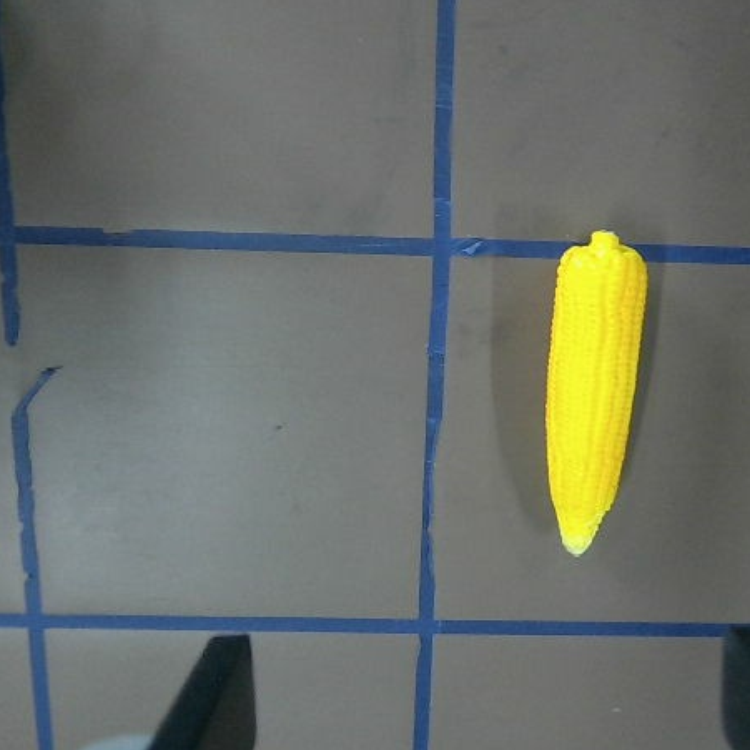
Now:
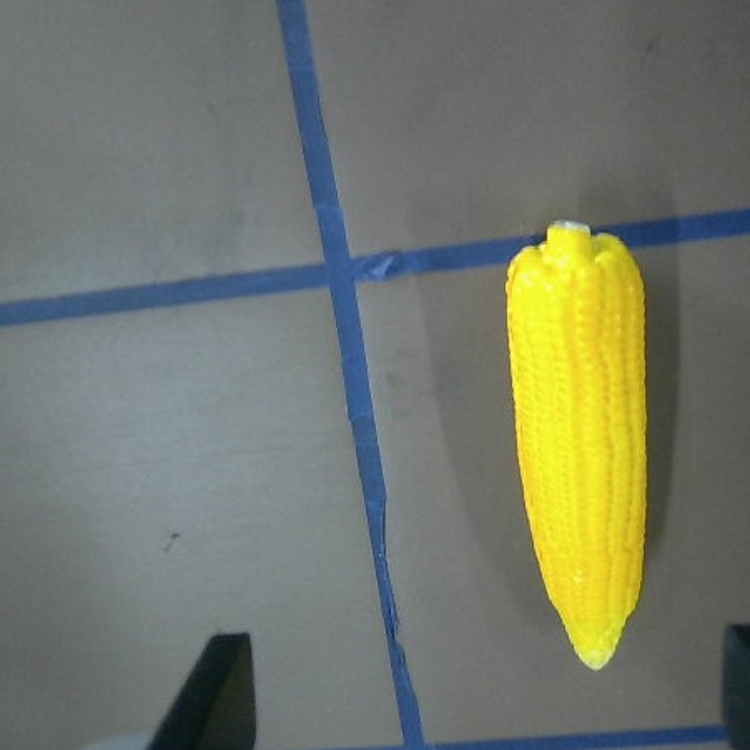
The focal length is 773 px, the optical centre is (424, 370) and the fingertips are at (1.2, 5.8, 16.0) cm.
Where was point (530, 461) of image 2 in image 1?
[560, 386]
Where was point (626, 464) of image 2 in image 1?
[623, 394]
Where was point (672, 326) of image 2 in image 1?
[655, 318]
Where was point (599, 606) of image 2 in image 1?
[590, 496]
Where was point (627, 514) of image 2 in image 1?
[619, 430]
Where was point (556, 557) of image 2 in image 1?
[566, 458]
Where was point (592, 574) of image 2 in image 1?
[590, 470]
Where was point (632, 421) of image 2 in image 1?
[631, 365]
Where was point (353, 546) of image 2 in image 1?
[411, 452]
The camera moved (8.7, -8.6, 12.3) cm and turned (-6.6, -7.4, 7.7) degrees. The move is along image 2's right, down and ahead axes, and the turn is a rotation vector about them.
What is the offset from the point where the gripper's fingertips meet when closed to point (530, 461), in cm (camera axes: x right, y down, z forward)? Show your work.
Same point in image 1: (560, 386)
Lens distortion: small
Corrected for the turn = (560, 386) rotated by (6.6, 7.4, -7.7) degrees = (662, 270)
Parallax in y = 270 - 461 = -191 px
Pixels from centre = 270 - 370 = -100 px
Depth = (focal length * move down - pixels from centre * move ahead) / parallax = (773 * (-8.6) - (-100) * 12.3) / (-191) = (-6647.8 - (-1230)) / (-191) = -5417.8 / (-191) = 28.4 cm
Right of the camera = (x - centre x) * depth / focal length = (530 - 424) * 28.4 / 773 = 3.9 cm
Down from the camera = (y - centre y) * depth / focal length = (461 - 370) * 28.4 / 773 = 3.3 cm
Offset = (right, down, depth) - fingertips = (3.9, 3.3, 28.4) - (1.2, 5.8, 16.0) = (2.7, -2.5, 12.4) cm
Would closing now pinch that exact spot? no
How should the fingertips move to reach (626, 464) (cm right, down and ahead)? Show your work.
Same point in image 1: (623, 394)
Lens distortion: small
Corrected for the turn = (623, 394) rotated by (6.6, 7.4, -7.7) degrees = (730, 269)
Parallax in y = 269 - 464 = -195 px
Pixels from centre = 269 - 370 = -101 px
Depth = (focal length * move down - pixels from centre * move ahead) / parallax = (773 * (-8.6) - (-101) * 12.3) / (-195) = (-6647.8 - (-1242.3)) / (-195) = -5405.5 / (-195) = 27.7 cm
Right of the camera = (x - centre x) * depth / focal length = (626 - 424) * 27.7 / 773 = 7.2 cm
Down from the camera = (y - centre y) * depth / focal length = (464 - 370) * 27.7 / 773 = 3.4 cm
Offset = (right, down, depth) - fingertips = (7.2, 3.4, 27.7) - (1.2, 5.8, 16.0) = (6.0, -2.4, 11.7) cm
Would closing now pinch that exact spot? no
